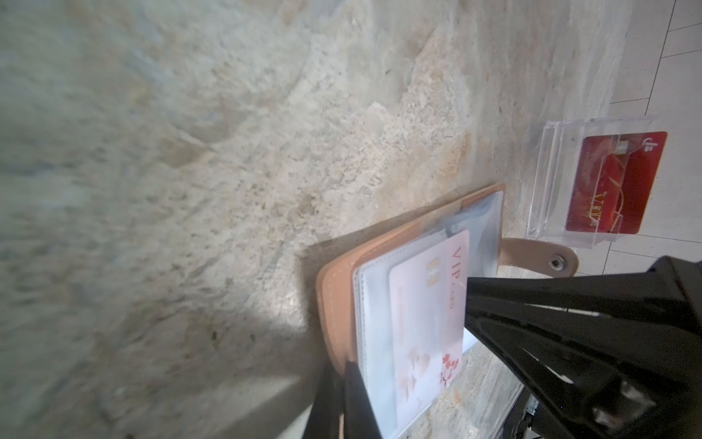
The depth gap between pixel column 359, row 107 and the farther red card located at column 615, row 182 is 14.3 cm.
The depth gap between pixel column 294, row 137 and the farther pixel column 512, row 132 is 10.4 cm.
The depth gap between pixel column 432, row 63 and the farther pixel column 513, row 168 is 8.4 cm.
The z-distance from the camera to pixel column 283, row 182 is 6.8 cm.
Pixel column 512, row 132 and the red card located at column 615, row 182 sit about 14.2 cm from each other.
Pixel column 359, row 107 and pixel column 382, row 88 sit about 1.3 cm from each other.
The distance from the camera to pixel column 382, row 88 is 8.5 cm.
